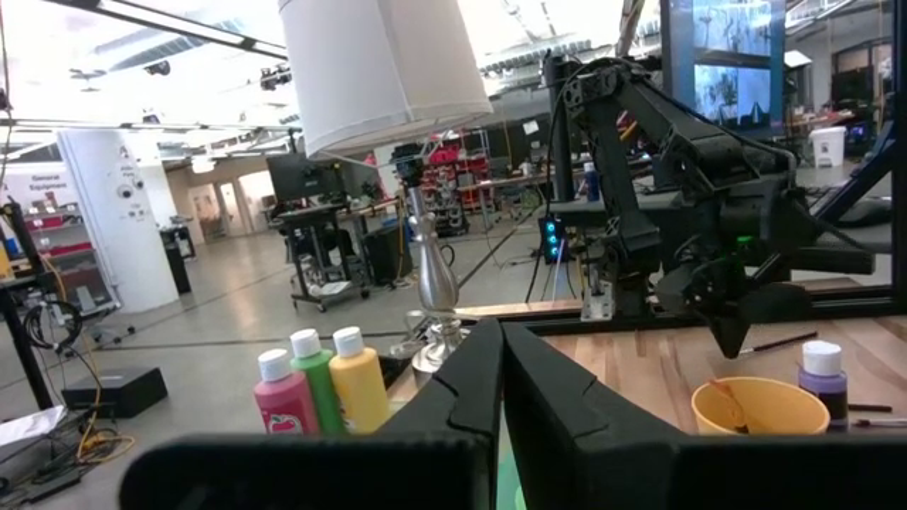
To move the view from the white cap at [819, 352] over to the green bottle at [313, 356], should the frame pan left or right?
left

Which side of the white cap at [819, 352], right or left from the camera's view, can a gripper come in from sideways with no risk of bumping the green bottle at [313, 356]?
right

